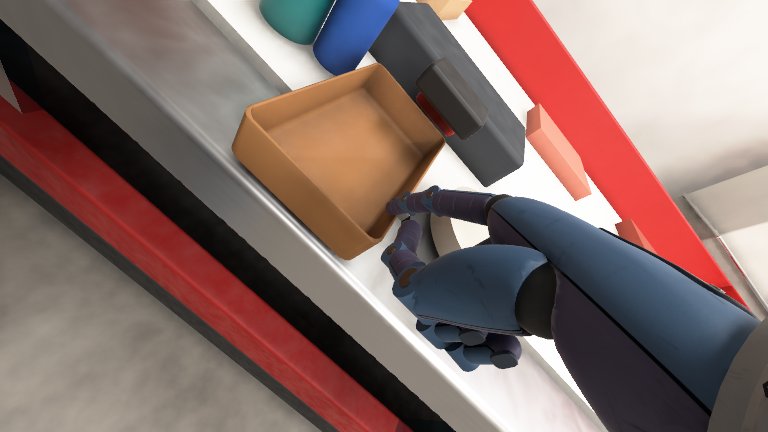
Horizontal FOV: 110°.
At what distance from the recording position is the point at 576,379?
0.208 feet

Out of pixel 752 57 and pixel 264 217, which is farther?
pixel 752 57

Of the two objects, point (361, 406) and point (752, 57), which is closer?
point (361, 406)

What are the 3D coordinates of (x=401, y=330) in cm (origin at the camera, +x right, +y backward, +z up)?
(1.6, -25.3, -10.7)

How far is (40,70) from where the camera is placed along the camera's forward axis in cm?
78.8

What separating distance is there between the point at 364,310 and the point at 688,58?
209.1cm

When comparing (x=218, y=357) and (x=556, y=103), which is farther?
(x=556, y=103)

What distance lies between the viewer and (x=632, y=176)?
1279 mm

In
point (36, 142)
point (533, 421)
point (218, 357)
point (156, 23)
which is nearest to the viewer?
point (156, 23)

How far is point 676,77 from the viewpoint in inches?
55.41

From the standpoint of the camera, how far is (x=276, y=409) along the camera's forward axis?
93.1 cm

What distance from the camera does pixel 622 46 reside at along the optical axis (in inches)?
56.04

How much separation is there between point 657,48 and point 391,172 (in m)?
1.920

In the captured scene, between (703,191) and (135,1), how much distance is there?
2.385 metres

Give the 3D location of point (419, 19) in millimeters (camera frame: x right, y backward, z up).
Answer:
(55, -416, 302)

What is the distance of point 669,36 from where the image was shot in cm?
133.9

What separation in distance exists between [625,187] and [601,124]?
1.153ft

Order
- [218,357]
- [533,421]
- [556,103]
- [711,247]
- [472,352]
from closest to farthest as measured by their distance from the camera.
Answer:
[472,352] → [533,421] → [218,357] → [556,103] → [711,247]

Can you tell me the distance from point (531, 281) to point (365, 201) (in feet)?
0.670

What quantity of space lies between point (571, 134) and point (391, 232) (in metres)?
1.382

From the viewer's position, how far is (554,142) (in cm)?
85.0

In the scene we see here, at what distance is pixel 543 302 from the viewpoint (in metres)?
0.074

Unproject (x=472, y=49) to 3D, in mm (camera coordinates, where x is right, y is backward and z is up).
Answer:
(310, -945, 583)
